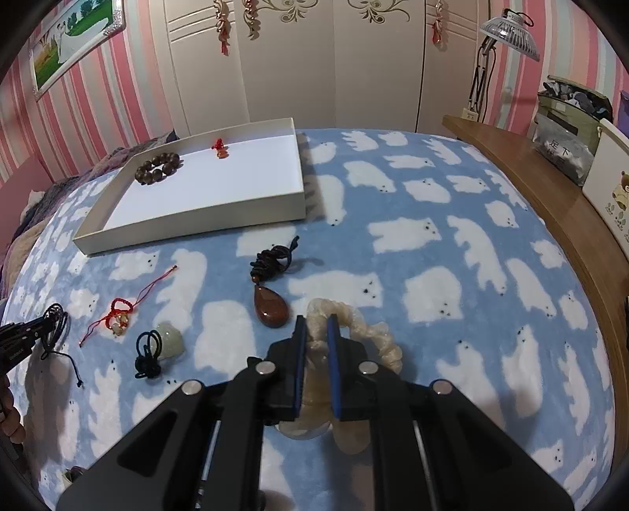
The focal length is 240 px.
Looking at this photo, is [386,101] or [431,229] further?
[386,101]

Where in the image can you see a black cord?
[149,368]

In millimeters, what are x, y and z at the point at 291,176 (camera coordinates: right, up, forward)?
(-31, 105, 300)

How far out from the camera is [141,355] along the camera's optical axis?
0.146 meters

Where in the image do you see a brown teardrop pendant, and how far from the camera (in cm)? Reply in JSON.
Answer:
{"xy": [271, 306], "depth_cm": 17.8}

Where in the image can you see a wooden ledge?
[550, 204]

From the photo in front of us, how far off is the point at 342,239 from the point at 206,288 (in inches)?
5.24

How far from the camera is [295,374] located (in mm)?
73

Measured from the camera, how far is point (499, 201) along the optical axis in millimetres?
260

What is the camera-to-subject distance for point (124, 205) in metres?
0.294

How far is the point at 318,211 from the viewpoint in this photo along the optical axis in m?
0.253

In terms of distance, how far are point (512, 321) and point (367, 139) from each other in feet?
1.125

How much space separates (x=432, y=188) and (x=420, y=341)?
0.201 meters

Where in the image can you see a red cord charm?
(118, 316)

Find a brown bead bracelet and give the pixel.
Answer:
(157, 167)

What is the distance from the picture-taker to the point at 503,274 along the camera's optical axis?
0.618ft

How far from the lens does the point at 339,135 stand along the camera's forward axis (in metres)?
0.379

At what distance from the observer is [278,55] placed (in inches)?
29.04

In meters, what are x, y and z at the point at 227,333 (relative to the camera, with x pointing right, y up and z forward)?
(-0.068, -0.058, 0.172)

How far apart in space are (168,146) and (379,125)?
3.196 feet

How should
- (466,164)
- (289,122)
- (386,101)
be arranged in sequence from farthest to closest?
(386,101) > (289,122) > (466,164)

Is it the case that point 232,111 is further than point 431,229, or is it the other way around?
point 232,111

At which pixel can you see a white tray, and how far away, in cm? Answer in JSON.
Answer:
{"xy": [196, 226], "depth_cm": 23.0}
